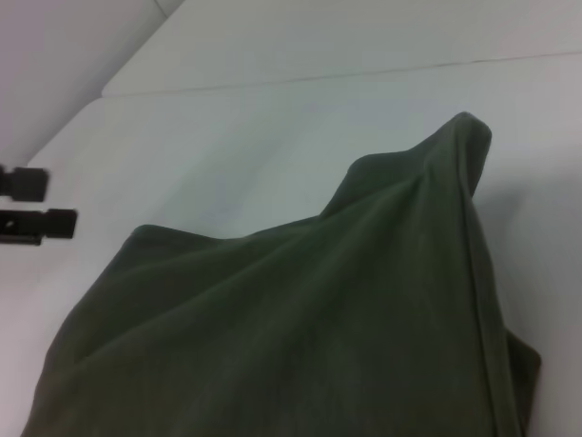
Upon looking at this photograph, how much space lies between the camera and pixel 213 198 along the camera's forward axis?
1.603ft

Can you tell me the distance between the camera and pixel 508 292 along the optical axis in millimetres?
287

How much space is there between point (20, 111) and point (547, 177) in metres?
0.737

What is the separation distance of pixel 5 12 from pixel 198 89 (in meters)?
0.333

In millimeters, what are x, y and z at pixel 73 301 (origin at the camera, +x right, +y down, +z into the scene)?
(-182, 69, 487)

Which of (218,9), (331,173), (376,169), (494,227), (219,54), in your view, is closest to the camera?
(494,227)

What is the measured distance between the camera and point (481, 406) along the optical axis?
9.93 inches

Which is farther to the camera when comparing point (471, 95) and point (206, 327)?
point (471, 95)

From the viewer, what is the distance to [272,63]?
2.036ft

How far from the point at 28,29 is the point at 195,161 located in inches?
17.24

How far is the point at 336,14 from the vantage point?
2.046 ft

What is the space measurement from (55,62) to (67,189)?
0.282 metres

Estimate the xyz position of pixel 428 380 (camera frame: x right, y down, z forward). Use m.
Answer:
(0.064, 0.075, 0.270)

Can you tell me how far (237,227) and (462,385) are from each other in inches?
8.94

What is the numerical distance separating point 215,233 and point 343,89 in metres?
0.172

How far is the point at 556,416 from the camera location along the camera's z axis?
237 millimetres

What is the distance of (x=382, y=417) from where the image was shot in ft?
0.881

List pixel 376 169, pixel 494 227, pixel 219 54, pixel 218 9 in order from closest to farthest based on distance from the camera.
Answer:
pixel 494 227 < pixel 376 169 < pixel 219 54 < pixel 218 9

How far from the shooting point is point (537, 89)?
380mm

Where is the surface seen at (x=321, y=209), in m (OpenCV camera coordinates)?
(0.022, -0.006, 0.405)

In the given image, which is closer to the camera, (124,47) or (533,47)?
(533,47)

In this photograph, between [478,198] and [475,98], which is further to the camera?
[475,98]

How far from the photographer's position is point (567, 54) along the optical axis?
0.391 metres
